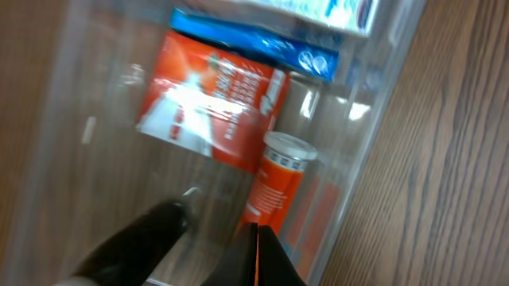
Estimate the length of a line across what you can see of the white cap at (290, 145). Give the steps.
Real size ≈ 3.4 cm
Opposite edges: (265, 136), (316, 156)
Size in the image = √((316 - 265)² + (156 - 136)²) = 55 px
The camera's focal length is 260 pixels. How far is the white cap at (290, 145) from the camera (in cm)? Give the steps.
Depth = focal length × real size / size in the image = 260 × 3.4 / 55 = 16.1 cm
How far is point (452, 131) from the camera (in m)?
0.200
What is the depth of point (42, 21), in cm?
20.2
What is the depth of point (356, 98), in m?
0.200
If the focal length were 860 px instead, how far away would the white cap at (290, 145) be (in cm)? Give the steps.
Depth = focal length × real size / size in the image = 860 × 3.4 / 55 = 53.2 cm
